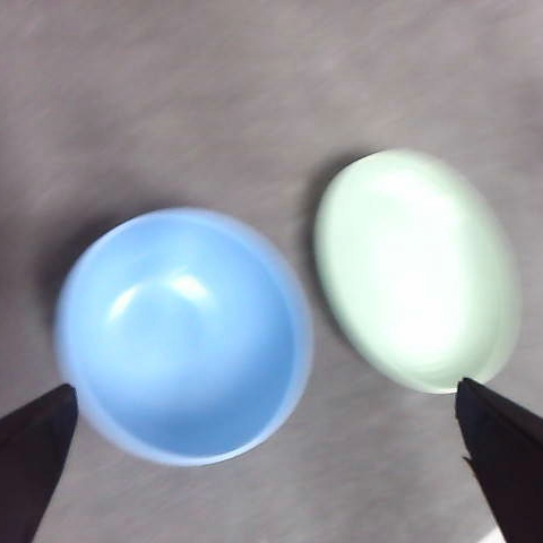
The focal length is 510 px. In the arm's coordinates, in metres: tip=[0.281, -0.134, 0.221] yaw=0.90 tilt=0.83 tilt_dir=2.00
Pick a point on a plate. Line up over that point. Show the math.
Plate: at (416, 269)
Going straight down, the gripper lands at: (112, 438)
Error right in the picture ≈ 0.240 m
Error up in the picture ≈ 0.143 m
Picture right, in the arm's axes = (cos(yaw), sin(yaw)) = (cos(0.90), sin(0.90)) = (0.622, 0.783)
Picture up, in the arm's axes = (-sin(yaw), cos(yaw)) = (-0.783, 0.622)
Move = error right × picture right + error up × picture up = 0.240 × (0.622, 0.783) + 0.143 × (-0.783, 0.622) = (0.037, 0.277) m
Goal = tip + move = (0.281, -0.134) + (0.037, 0.277) = (0.318, 0.143) m
Distance to move = √(0.037² + 0.277²) = 0.279 m
Lined up before the move (within 0.02 m)? 0.279 ≥ 0.02, so no
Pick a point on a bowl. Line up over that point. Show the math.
Bowl: at (182, 333)
Going straight down, the gripper lands at: (112, 438)
Error right in the picture ≈ 0.035 m
Error up in the picture ≈ 0.064 m
Picture right, in the arm's axes = (cos(yaw), sin(yaw)) = (cos(0.90), sin(0.90)) = (0.622, 0.783)
Picture up, in the arm's axes = (-sin(yaw), cos(yaw)) = (-0.783, 0.622)
Move = error right × picture right + error up × picture up = 0.035 × (0.622, 0.783) + 0.064 × (-0.783, 0.622) = (-0.028, 0.067) m
Goal = tip + move = (0.281, -0.134) + (-0.028, 0.067) = (0.253, -0.067) m
Distance to move = √((-0.028)² + 0.067²) = 0.073 m
Lined up before the move (within 0.02 m)? 0.073 ≥ 0.02, so no
